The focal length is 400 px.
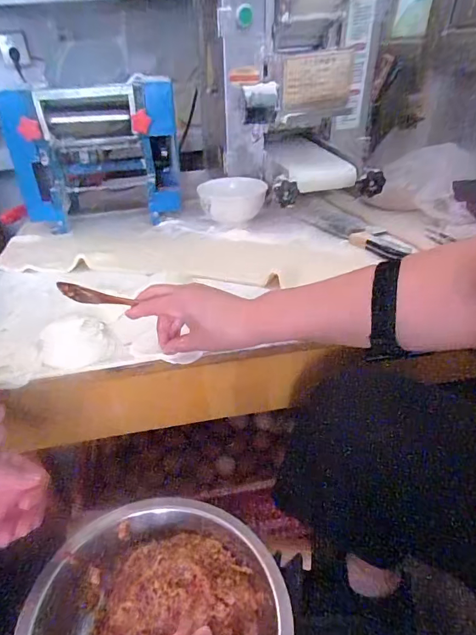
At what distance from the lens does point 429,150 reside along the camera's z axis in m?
0.863

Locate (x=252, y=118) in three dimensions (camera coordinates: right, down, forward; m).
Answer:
(0.020, -0.352, 0.798)

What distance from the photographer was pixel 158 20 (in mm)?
1134

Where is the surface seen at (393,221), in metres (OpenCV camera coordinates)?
(0.297, -0.175, 0.841)

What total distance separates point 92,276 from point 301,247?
376 millimetres

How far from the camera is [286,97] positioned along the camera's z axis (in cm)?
77.9

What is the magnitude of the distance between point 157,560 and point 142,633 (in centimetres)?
7.1

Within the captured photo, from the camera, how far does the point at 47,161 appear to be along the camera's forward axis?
2.632ft

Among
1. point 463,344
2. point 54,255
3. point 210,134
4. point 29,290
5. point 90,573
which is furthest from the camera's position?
point 210,134

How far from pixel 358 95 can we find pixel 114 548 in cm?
93.2

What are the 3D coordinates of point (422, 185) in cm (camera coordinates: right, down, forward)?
(35.1, -24.4, 85.0)

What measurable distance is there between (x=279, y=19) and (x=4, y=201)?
877mm

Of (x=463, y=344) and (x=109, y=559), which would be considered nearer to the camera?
(x=463, y=344)

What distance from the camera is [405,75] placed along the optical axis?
3.308ft

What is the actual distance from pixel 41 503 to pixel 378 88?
107.6 cm

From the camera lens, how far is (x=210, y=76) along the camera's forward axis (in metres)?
0.899

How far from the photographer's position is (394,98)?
1.035 metres

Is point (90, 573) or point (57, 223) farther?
point (57, 223)

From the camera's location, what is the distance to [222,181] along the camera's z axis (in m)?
0.903

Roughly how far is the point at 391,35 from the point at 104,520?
1175 millimetres

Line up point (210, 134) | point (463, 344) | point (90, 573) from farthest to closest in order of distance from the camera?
point (210, 134)
point (90, 573)
point (463, 344)

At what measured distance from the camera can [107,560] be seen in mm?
447

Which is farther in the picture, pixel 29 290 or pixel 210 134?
pixel 210 134
